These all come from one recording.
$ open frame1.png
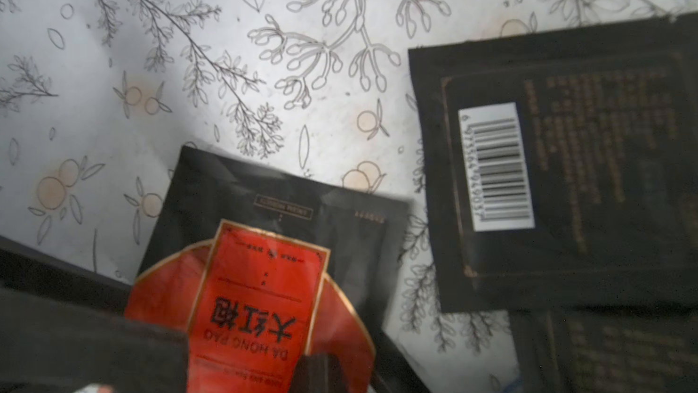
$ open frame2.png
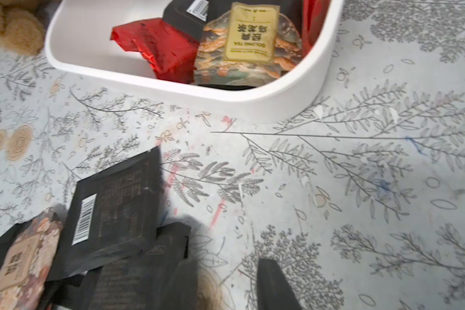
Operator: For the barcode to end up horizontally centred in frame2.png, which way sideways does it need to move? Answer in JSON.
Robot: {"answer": "right"}
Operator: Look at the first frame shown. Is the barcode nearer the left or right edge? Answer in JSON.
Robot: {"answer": "right"}
